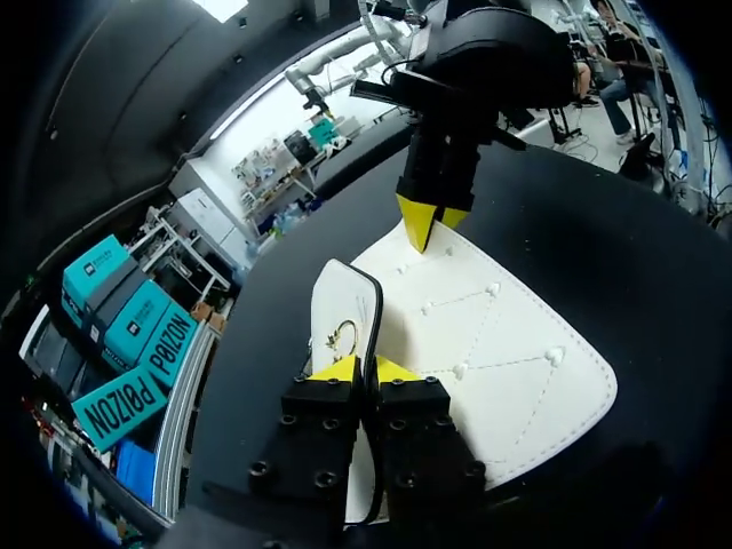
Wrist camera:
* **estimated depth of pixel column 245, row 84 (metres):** 3.60
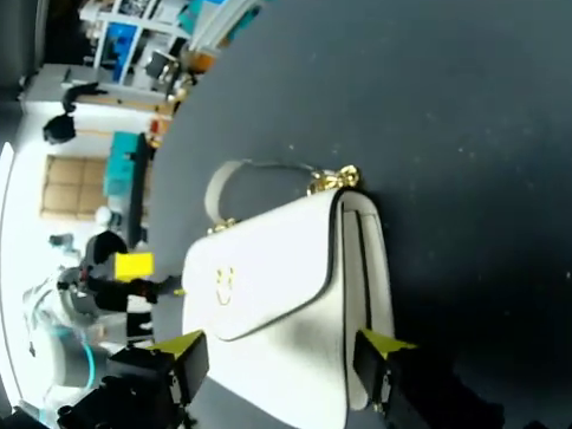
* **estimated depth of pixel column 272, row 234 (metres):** 0.15
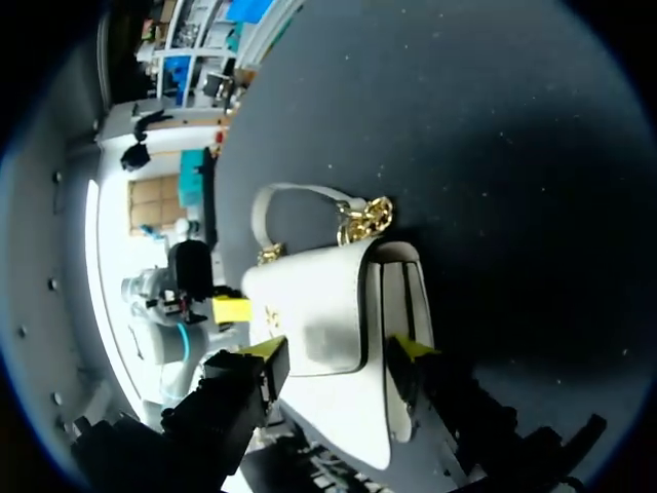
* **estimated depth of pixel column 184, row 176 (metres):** 1.06
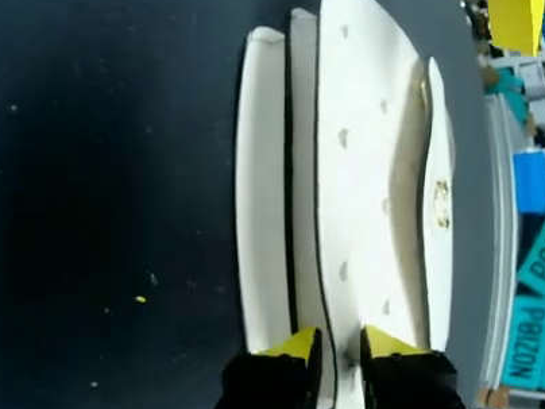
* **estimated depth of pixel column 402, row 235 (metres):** 0.13
